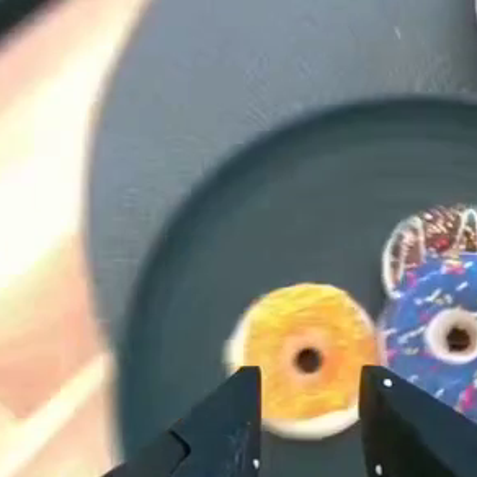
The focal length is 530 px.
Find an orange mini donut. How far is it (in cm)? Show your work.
Location: (303, 335)
Opposite edges: (267, 294), (350, 425)
Size in the image = √((350 − 267)² + (425 − 294)²) = 155 px
Real size ≈ 4.6 cm
Distance = focal length × real size ÷ size in the image = 530 × 4.6 ÷ 155 = 15.7 cm
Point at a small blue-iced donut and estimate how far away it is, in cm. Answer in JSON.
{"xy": [469, 320], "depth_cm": 14.3}
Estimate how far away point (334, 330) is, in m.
0.157
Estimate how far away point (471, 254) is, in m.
0.150
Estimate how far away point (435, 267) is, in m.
0.150
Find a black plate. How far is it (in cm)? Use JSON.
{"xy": [285, 222], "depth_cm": 18.3}
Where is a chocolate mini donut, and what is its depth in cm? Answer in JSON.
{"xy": [459, 227], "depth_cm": 17.1}
